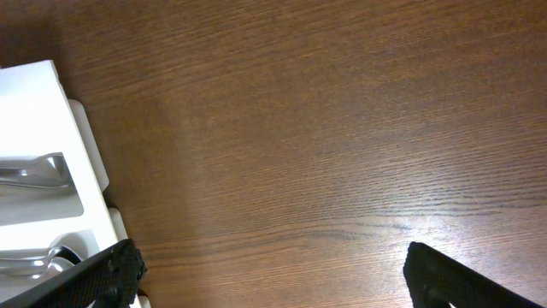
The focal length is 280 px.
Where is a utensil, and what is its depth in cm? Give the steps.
Pixel: (43, 172)
Edges: (35, 158), (35, 187)
Span in the image = 187 - 158 = 29 px
Real span ≈ 2.9 cm
Depth = focal length * real span / span in the image = 280 * 2.9 / 29 = 28.0 cm
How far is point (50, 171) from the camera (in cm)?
25.9
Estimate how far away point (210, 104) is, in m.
0.235
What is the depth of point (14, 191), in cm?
26.7
